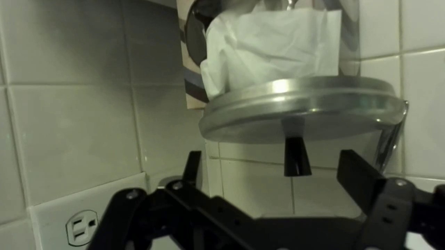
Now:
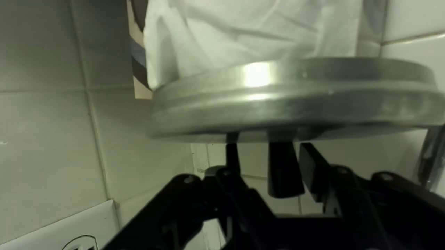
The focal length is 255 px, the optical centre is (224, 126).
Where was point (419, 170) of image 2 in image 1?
[377, 158]
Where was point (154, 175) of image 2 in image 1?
[175, 158]
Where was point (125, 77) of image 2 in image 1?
[160, 78]
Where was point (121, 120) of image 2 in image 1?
[154, 111]
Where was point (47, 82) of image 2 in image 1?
[106, 78]
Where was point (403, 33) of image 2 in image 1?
[370, 58]
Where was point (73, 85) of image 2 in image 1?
[123, 82]
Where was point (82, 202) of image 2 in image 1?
[123, 171]
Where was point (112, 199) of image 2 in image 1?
[144, 172]
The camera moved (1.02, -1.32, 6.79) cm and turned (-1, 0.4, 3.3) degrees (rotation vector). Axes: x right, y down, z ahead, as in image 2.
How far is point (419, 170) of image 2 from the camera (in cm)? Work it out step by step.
Match in image 1: (377, 158)
Lens distortion: small
With the camera's turn undone = (377, 158) rotated by (1, -0.4, -3.3) degrees = (376, 145)
Shift in x = 376 - 419 = -43 px
Pixels from centre = 376 - 224 = 152 px
Depth = (focal length * move right - pixels from centre * move ahead) / shift = (255 * 1.02 - 152 * 6.79) / (-43) = (260.1 - 1032.08) / (-43) = -771.98 / (-43) = 18.0 cm
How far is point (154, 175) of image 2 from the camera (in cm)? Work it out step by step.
Match in image 1: (175, 158)
Lens distortion: small
With the camera's turn undone = (175, 158) rotated by (1, -0.4, -3.3) degrees = (175, 156)
Shift in x = 175 - 154 = 21 px
Pixels from centre = 175 - 224 = -49 px
Depth = (focal length * move right - pixels from centre * move ahead) / shift = (255 * 1.02 - (-49) * 6.79) / 21 = (260.1 - (-332.71)) / 21 = 592.81 / 21 = 28.2 cm
